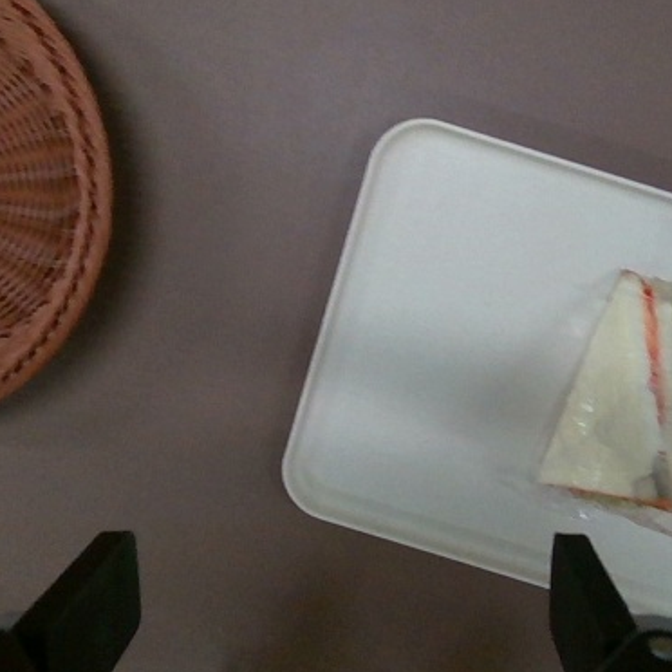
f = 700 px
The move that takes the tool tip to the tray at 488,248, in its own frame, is 7cm right, 5cm up and 28cm forward.
